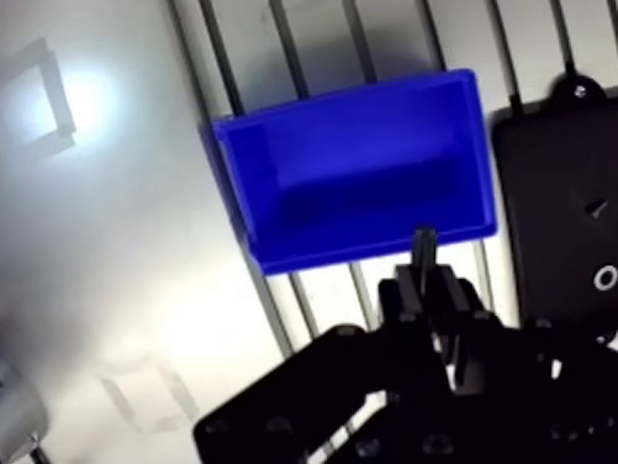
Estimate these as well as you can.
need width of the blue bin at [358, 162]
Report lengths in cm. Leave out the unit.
10.2
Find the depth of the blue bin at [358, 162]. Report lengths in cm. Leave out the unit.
34.3
